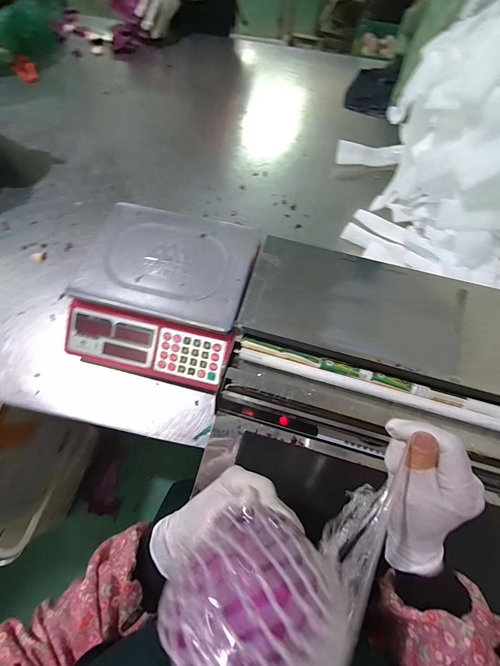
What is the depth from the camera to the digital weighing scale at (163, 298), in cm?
57.7
